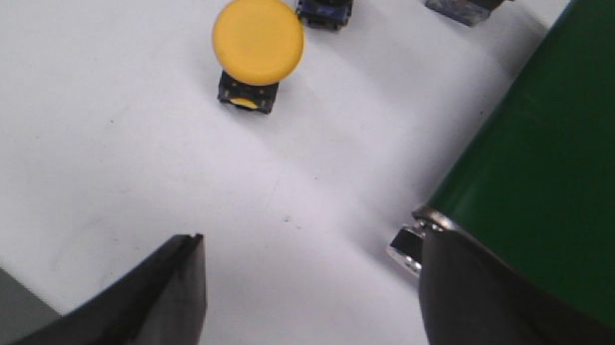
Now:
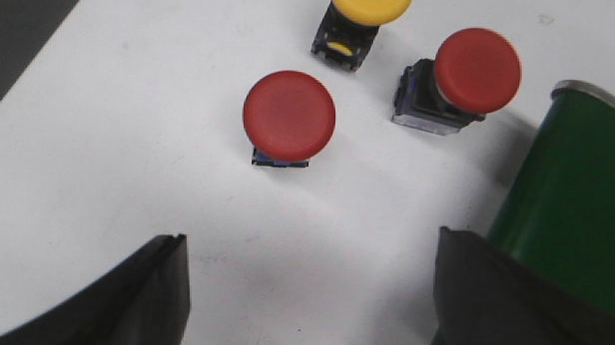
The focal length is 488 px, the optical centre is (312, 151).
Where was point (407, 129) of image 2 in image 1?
[438, 15]
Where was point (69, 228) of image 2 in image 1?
[112, 47]
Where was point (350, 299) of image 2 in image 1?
[366, 159]
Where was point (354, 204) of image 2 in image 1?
[380, 75]
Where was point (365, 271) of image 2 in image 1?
[383, 136]
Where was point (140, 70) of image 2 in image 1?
out of view
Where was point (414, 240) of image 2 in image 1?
[431, 116]
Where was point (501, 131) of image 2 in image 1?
[523, 32]
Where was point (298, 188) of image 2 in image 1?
[330, 51]
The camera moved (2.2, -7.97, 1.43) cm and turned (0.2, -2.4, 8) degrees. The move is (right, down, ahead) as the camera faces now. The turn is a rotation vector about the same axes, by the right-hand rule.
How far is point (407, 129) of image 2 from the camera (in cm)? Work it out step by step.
Same point in image 1: (438, 15)
Lens distortion: small
Corrected for the turn = (438, 15) rotated by (-0.2, 2.4, -8) degrees = (439, -2)
Disparity in y = -2 - 129 = -131 px
Pixels from centre = -2 - 151 = -153 px
Depth = (focal length * move down - pixels from centre * move ahead) / disparity = (488 * (-7.97) - (-153) * 1.43) / (-131) = (-3889.36 - (-218.79)) / (-131) = -3670.57 / (-131) = 28.0 cm
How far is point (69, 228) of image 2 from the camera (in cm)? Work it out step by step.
Same point in image 1: (112, 47)
Lens distortion: small
Corrected for the turn = (112, 47) rotated by (-0.2, 2.4, -8) degrees = (123, 77)
Disparity in y = 77 - 228 = -151 px
Pixels from centre = 77 - 151 = -74 px
Depth = (focal length * move down - pixels from centre * move ahead) / disparity = (488 * (-7.97) - (-74) * 1.43) / (-151) = (-3889.36 - (-105.82)) / (-151) = -3783.54 / (-151) = 25.1 cm
